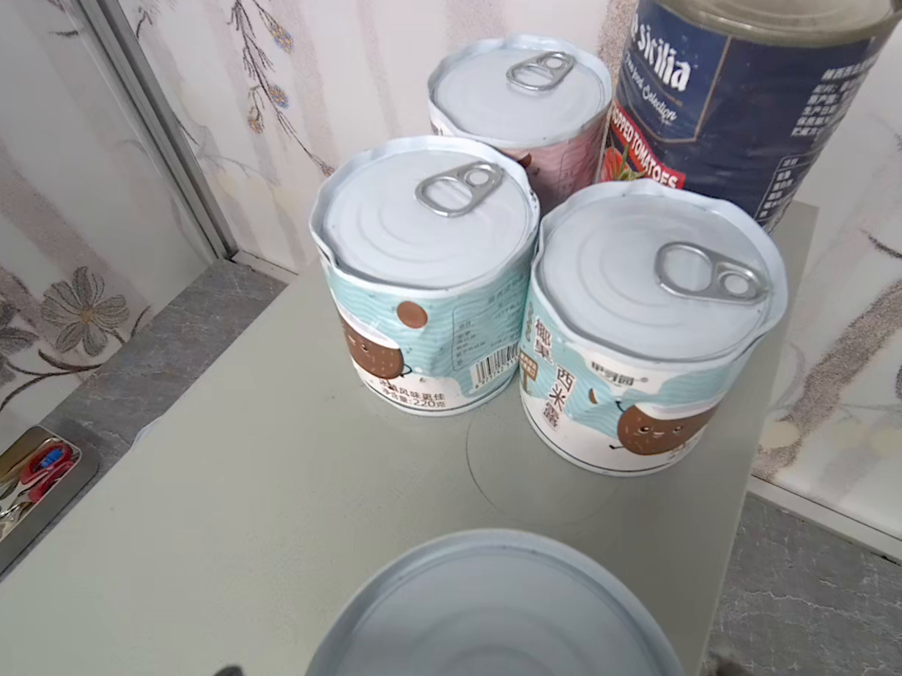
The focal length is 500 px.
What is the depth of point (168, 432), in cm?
19.3
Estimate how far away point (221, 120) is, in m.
0.597
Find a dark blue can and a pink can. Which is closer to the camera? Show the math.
Dark blue can: at (734, 95), depth ≈ 13.8 cm
Pink can: at (519, 92), depth ≈ 20.0 cm
Depths: 13.8 < 20.0
Answer: dark blue can
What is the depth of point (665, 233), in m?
0.158
